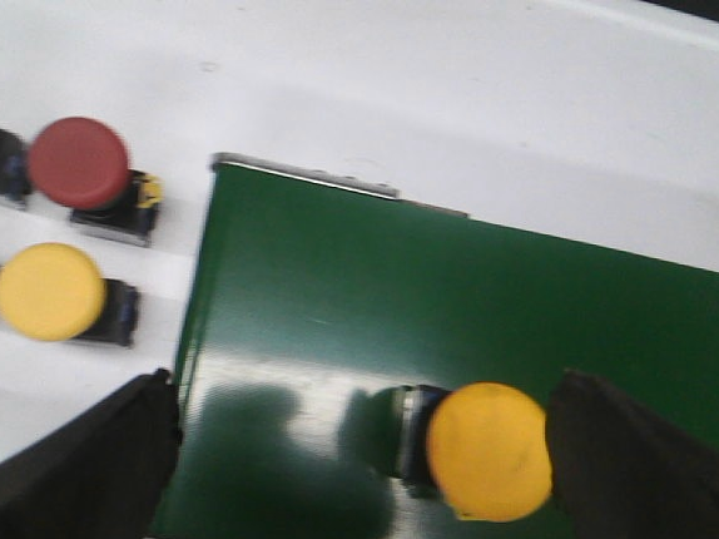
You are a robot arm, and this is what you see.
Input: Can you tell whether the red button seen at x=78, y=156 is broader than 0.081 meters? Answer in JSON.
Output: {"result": false}
